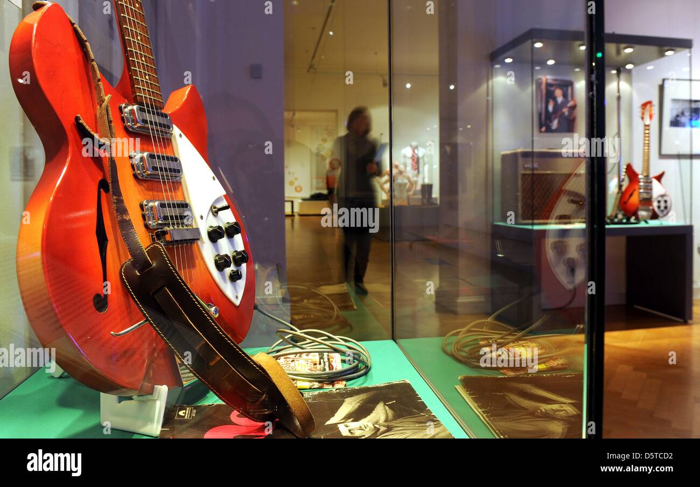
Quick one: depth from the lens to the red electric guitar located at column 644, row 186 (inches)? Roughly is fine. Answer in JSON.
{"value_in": 170}

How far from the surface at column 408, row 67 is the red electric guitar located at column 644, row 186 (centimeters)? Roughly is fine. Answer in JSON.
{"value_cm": 223}

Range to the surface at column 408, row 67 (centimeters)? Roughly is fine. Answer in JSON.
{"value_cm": 434}

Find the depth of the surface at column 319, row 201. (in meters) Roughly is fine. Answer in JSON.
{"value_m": 4.10}

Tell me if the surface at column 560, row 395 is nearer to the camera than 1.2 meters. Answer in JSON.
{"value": false}

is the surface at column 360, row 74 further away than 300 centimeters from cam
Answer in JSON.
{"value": true}

